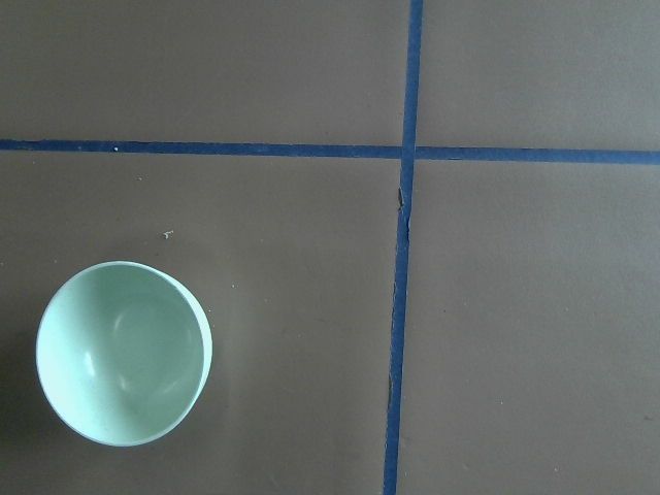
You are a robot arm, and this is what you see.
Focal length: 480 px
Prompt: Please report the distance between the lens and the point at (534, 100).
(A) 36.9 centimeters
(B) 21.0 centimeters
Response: A

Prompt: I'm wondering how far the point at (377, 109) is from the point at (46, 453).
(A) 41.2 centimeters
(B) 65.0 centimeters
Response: A

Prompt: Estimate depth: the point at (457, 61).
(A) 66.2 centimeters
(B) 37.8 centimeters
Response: B

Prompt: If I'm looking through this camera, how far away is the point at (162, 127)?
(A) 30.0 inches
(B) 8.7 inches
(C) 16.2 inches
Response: C

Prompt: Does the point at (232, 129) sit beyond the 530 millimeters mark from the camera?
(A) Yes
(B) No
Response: B

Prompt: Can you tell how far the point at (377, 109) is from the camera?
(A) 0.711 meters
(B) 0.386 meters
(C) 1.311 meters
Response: B

